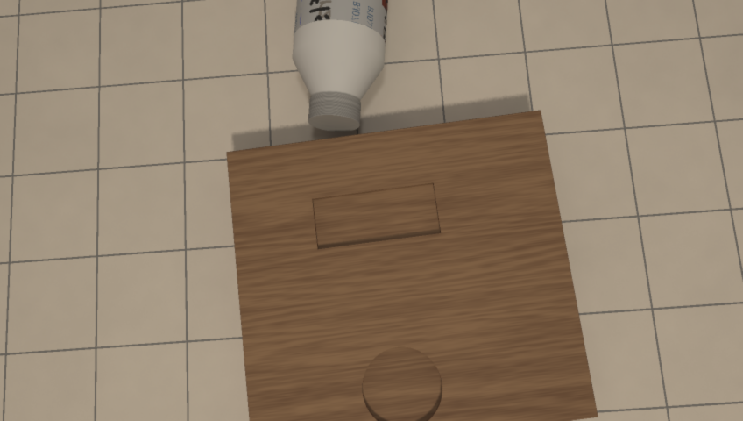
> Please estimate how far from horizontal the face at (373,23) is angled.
around 49 deg
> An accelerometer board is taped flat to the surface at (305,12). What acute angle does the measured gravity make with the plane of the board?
around 47 deg
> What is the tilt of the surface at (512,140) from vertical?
around 90 deg
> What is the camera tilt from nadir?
around 10 deg
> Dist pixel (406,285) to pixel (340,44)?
around 14 centimeters
